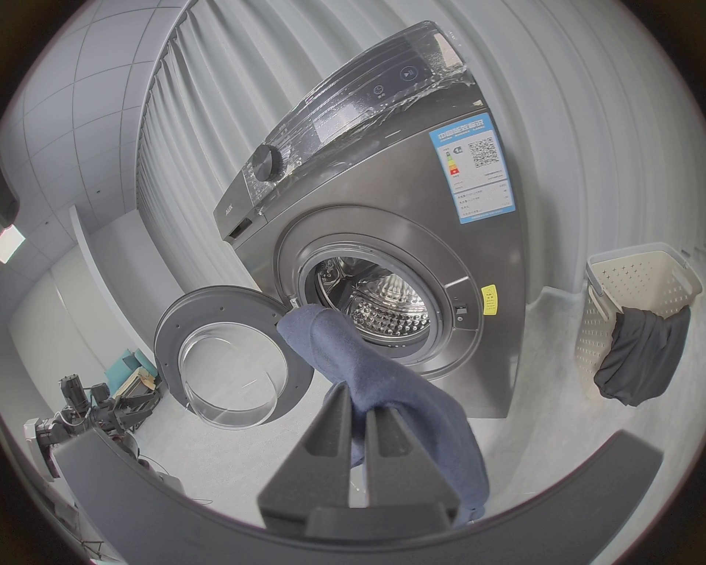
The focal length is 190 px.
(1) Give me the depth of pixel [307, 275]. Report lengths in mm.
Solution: 394
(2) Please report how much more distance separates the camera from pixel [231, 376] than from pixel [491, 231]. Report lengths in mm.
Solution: 240
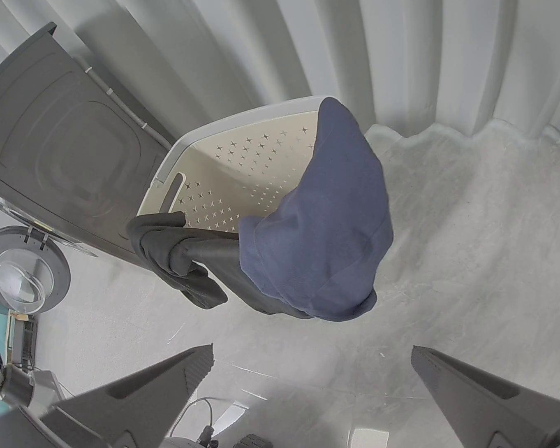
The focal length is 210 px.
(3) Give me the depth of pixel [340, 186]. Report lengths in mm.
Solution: 189
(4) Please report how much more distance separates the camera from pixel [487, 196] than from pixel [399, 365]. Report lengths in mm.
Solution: 70
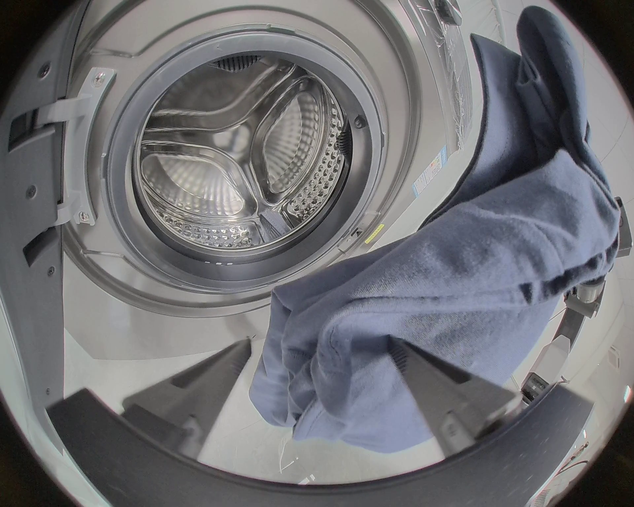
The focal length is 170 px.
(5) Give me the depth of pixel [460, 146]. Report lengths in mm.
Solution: 254
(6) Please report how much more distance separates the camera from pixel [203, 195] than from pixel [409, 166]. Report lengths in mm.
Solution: 124
